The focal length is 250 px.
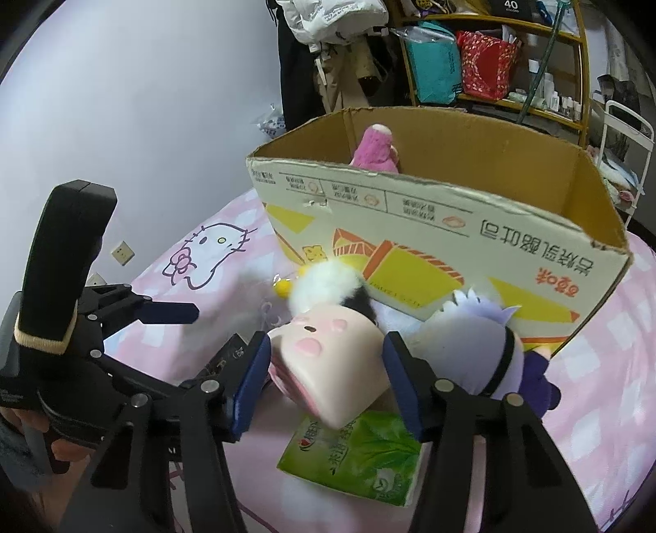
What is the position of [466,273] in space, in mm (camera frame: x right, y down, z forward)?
(70, 0, 112)

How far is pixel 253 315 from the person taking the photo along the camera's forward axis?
0.221m

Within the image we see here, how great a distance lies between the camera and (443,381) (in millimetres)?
75

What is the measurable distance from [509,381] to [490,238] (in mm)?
68

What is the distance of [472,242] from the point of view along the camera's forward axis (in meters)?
0.098

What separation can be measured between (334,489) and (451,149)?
27.0cm

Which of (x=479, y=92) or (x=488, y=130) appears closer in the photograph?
(x=488, y=130)

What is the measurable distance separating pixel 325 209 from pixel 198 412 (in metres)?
0.127

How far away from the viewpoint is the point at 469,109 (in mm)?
688

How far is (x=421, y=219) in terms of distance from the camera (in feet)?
0.357

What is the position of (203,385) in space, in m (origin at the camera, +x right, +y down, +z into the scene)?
(-0.042, 0.038, 0.073)

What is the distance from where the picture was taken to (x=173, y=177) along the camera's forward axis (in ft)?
2.928

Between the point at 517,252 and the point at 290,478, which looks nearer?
the point at 517,252

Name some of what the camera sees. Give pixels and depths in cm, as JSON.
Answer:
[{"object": "green tissue pack", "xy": [361, 455], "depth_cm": 10.1}, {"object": "cardboard box", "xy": [451, 230], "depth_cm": 10.1}, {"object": "purple-haired doll", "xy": [480, 345], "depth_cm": 9.9}, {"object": "pink roll-cake plush", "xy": [328, 365], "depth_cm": 11.0}]

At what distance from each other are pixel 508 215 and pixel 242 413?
119mm

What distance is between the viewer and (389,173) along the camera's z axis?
103 mm

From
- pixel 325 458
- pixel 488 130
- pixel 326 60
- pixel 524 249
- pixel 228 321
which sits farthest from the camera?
pixel 326 60

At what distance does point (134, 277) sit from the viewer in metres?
0.937
